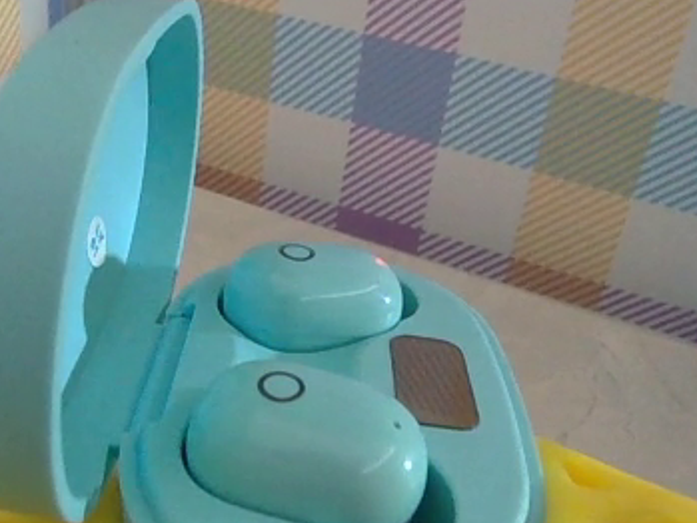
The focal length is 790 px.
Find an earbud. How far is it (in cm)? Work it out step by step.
Pixel: (288, 442)
Edge pixels: (201, 402), (422, 496)
Apparent size = √((422 − 201)² + (496 − 402)²) = 240 px
Actual size ≈ 1.9 cm
Depth = focal length × actual size / apparent size = 790 × 1.9 / 240 = 6.3 cm
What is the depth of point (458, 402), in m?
0.07
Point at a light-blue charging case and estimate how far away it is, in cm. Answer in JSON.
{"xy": [102, 342], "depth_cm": 8.4}
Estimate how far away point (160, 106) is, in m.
0.09
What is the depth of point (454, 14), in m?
0.68
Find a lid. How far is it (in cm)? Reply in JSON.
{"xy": [74, 198], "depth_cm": 5.2}
